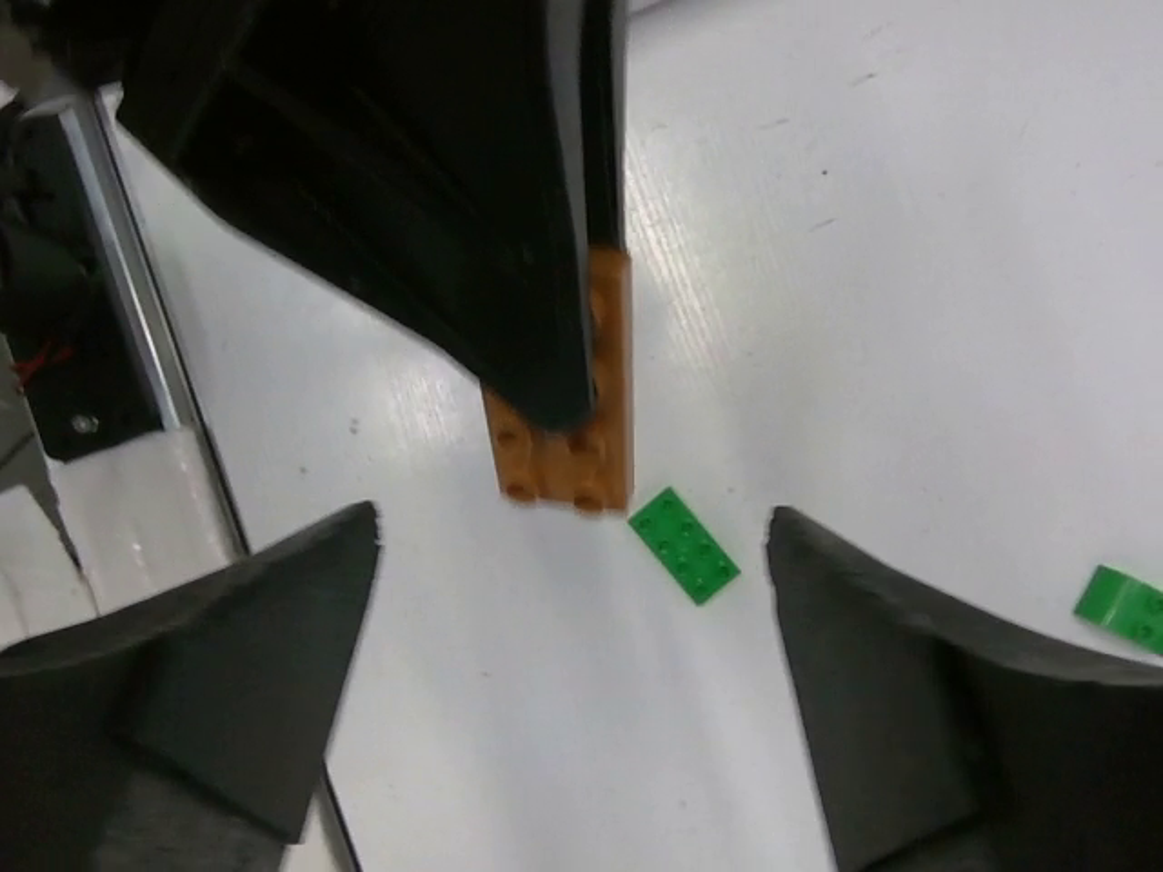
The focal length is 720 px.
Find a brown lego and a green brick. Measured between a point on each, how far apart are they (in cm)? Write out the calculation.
Brown lego: pixel (584, 467), depth ≈ 15.2 cm
Green brick: pixel (664, 522), depth ≈ 40.5 cm
Difference across the image ≈ 6.0 cm
Depth difference = 40.5 - 15.2 = 25.3 cm
Distance = sqrt(difference across the image^2 + depth difference^2) = sqrt(6.0^2 + 25.3^2) = 26.0 cm
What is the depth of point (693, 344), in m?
0.411
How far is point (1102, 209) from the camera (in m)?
0.399
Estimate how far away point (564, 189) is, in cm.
10.4
